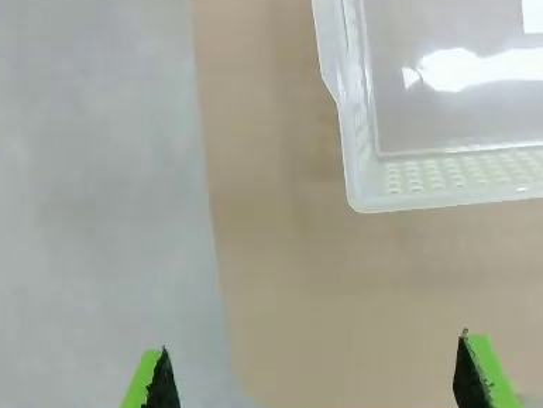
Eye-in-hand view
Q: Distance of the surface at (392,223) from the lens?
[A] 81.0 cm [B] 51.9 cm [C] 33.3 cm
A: [C]
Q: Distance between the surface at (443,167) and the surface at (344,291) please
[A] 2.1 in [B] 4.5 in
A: [B]
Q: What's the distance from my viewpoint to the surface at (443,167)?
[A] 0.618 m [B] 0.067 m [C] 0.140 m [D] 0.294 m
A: [D]
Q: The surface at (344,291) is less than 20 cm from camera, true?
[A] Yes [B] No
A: [B]
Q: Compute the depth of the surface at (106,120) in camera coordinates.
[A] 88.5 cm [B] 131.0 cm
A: [B]
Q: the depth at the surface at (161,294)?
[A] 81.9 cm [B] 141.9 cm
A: [B]
